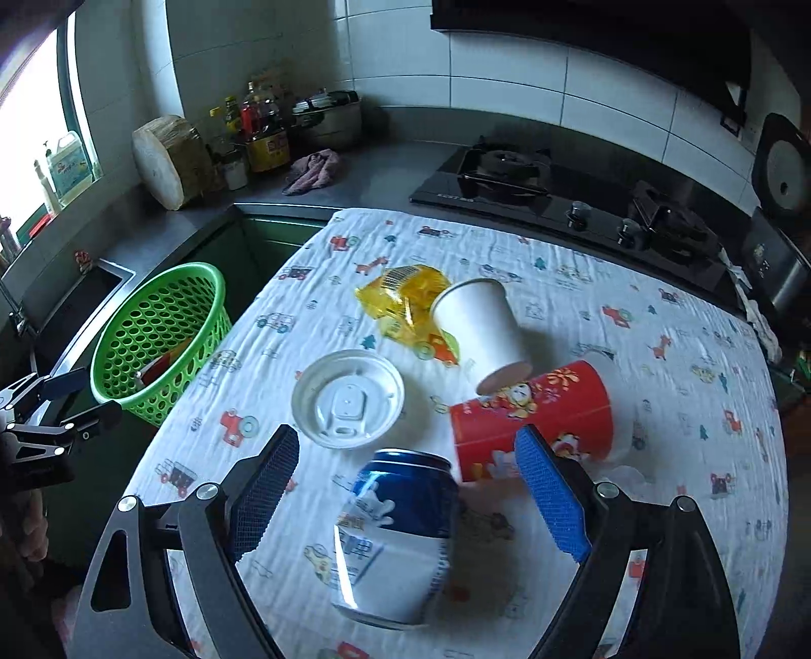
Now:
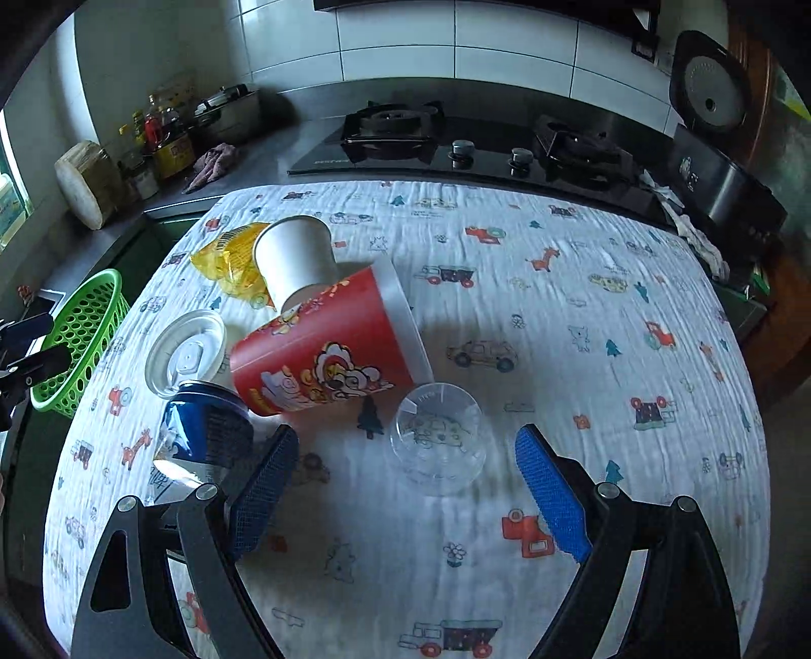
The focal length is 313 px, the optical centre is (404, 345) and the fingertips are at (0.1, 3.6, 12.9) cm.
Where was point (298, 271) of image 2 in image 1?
[497, 342]
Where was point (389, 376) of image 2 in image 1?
[593, 459]
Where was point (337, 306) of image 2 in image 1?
[570, 399]
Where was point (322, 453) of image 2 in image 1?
[507, 513]
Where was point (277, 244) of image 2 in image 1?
[469, 307]
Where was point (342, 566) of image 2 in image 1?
[517, 607]
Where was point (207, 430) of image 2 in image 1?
[440, 506]
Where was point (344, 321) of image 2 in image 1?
[578, 414]
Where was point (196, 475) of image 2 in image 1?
[427, 549]
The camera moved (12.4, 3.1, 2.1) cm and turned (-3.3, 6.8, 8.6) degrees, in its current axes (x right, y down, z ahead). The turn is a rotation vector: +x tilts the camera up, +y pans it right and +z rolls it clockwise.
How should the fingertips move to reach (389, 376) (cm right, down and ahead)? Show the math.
In image 1: (593, 459)
Lens distortion: too large to triangulate
Estimated depth ≈ 17.1 cm
Right of the camera = (x - centre x) * depth / focal length = (389 - 404) * 17.1 / 313 = -0.8 cm
Down from the camera = (y - centre y) * depth / focal length = (376 - 345) * 17.1 / 313 = 1.7 cm
Offset = (right, down, depth) - fingertips = (-0.8, 1.7, 17.1) - (0.1, 3.6, 12.9) = (-0.9, -1.9, 4.2) cm
Between the fingers? no
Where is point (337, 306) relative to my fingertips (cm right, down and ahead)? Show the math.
In image 1: (570, 399)
Lens distortion: too large to triangulate
Estimated depth ≈ 16.5 cm
Right of the camera = (x - centre x) * depth / focal length = (337 - 404) * 16.5 / 313 = -3.5 cm
Down from the camera = (y - centre y) * depth / focal length = (306 - 345) * 16.5 / 313 = -2.1 cm
Offset = (right, down, depth) - fingertips = (-3.5, -2.1, 16.5) - (0.1, 3.6, 12.9) = (-3.6, -5.7, 3.6) cm
Between the fingers? no
